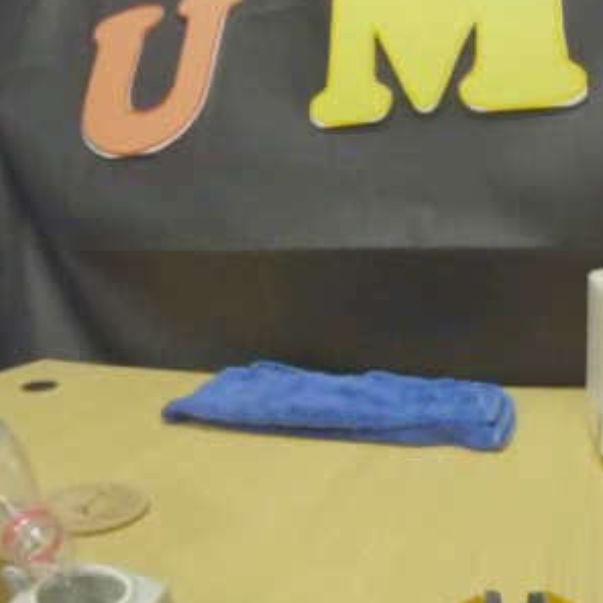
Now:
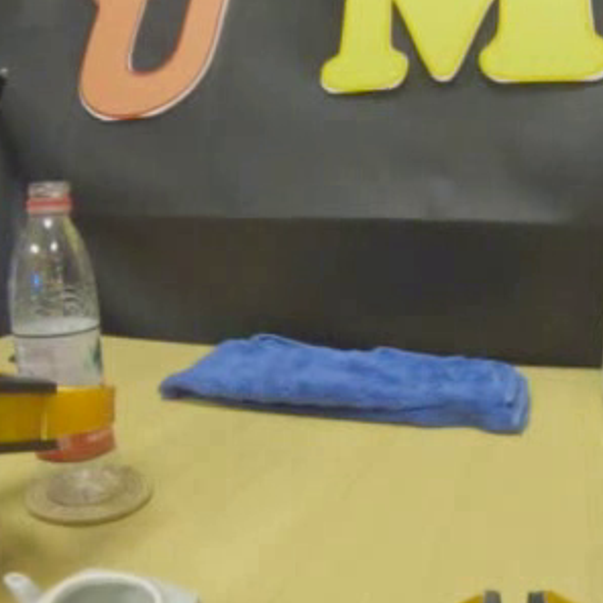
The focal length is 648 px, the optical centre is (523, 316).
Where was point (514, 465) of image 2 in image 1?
[494, 480]
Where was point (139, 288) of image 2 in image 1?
[144, 320]
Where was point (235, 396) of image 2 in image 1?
[231, 419]
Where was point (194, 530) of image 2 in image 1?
[189, 542]
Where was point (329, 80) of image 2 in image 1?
[317, 114]
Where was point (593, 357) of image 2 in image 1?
[578, 376]
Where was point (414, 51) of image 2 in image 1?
[397, 84]
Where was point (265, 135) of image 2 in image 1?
[259, 169]
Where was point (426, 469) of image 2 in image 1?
[408, 485]
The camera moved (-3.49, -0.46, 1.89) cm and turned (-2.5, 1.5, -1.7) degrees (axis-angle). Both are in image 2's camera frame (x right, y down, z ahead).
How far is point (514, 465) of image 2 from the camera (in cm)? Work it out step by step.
Same point in image 1: (494, 480)
Lens distortion: too large to triangulate
Estimated depth: about 48.7 cm
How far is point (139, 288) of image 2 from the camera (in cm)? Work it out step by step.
Same point in image 1: (144, 320)
Lens distortion: too large to triangulate
Estimated depth: about 81.2 cm
